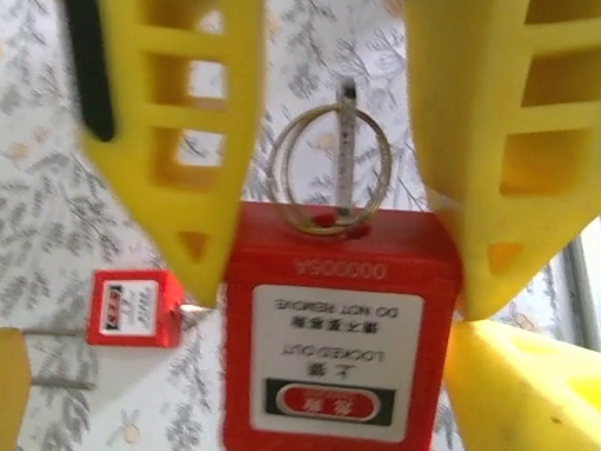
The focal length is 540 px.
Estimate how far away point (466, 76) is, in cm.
7.4
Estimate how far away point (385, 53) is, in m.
0.313
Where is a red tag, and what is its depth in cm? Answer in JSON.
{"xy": [339, 320], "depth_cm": 8.7}
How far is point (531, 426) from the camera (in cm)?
6.9
